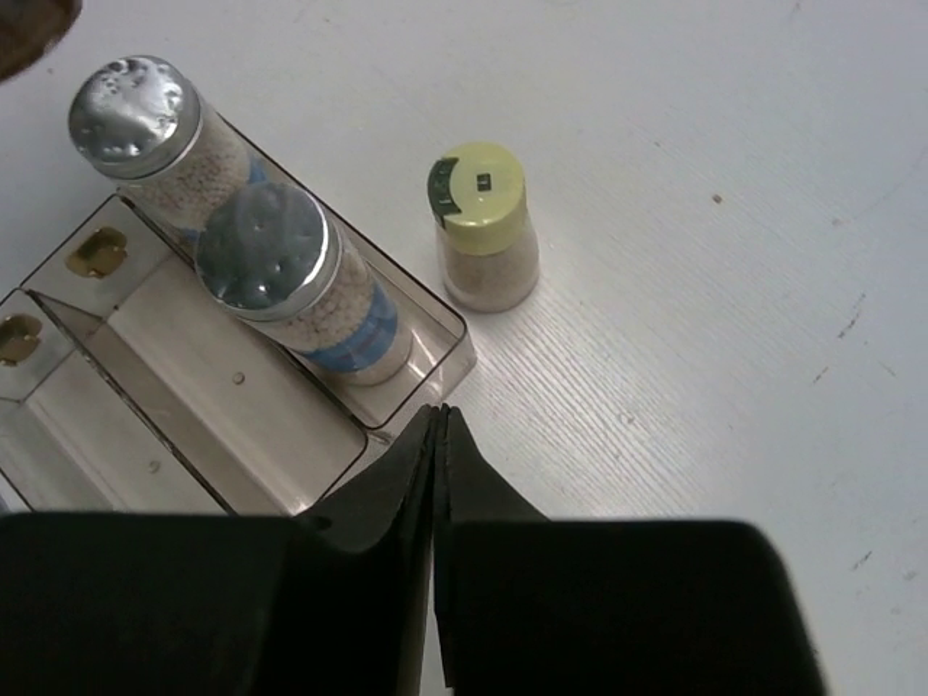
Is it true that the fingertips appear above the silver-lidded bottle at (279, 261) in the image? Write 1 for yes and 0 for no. 0.
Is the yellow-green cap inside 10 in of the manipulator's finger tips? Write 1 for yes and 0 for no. 1
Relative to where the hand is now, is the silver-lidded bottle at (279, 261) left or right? Relative to the end effector, the silver-lidded bottle at (279, 261) falls on the left.
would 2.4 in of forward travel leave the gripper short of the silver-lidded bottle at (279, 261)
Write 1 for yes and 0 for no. 1
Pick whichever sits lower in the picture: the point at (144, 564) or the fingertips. The point at (144, 564) is lower in the picture.
